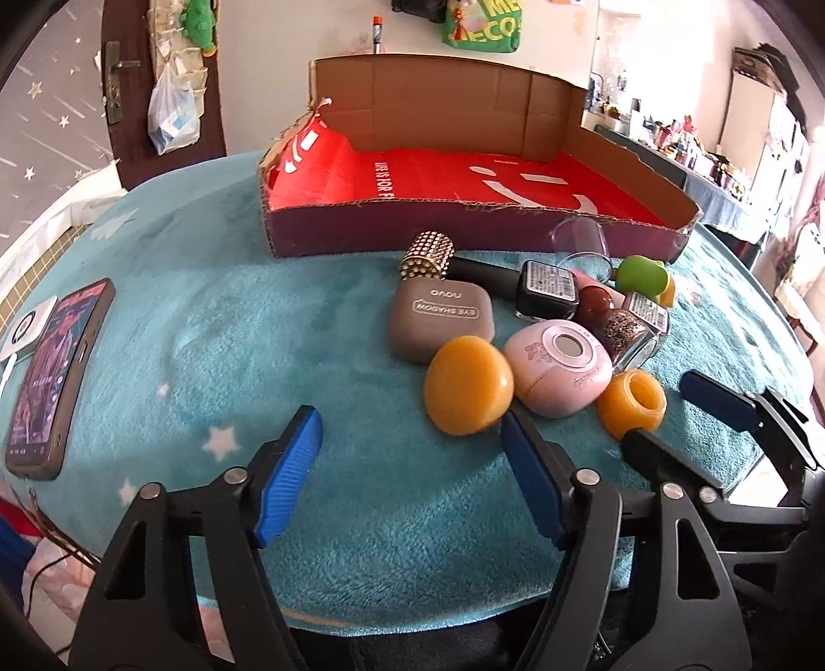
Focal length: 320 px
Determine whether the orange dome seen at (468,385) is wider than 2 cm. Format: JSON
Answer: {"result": true}
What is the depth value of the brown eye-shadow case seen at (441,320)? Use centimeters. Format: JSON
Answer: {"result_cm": 14.1}
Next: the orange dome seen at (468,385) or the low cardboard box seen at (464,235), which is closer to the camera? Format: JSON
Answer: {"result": "orange dome"}
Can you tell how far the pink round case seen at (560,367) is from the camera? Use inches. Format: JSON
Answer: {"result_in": 4.6}
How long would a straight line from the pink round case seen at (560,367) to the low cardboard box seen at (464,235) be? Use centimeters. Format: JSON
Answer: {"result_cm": 11.3}
